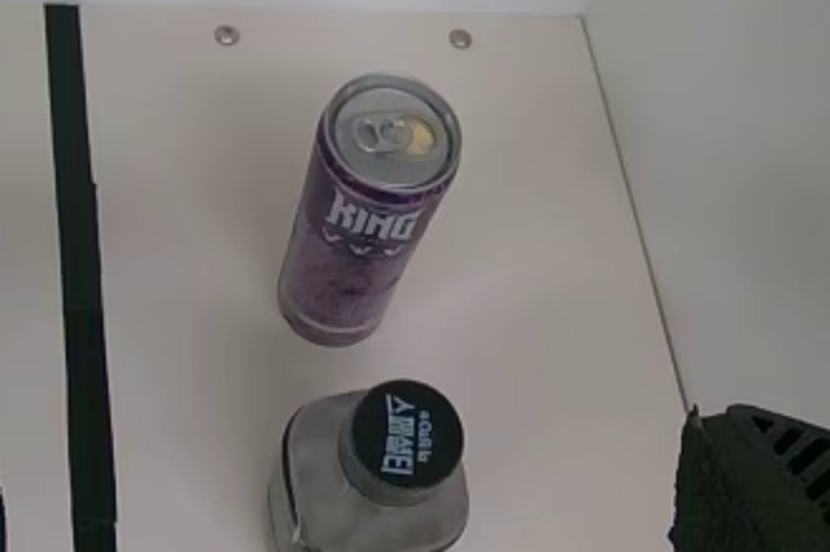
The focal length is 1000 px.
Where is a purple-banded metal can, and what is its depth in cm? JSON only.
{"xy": [384, 167], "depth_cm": 37.7}
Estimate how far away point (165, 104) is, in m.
0.54
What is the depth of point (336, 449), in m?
0.34
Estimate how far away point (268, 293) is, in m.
0.51
